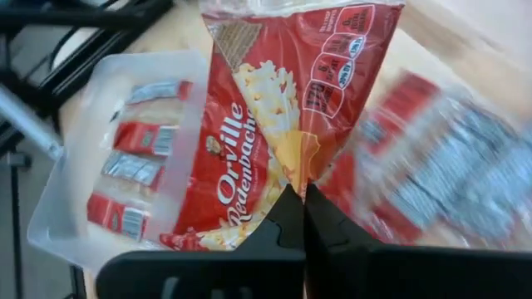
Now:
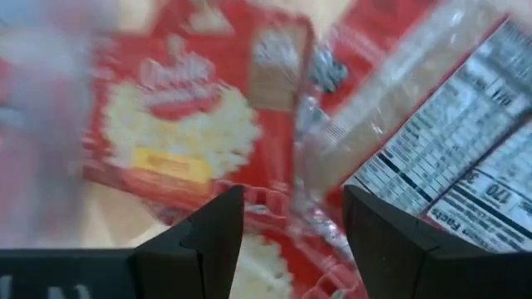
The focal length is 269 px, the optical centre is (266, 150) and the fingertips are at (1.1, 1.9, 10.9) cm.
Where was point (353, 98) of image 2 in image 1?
[391, 147]
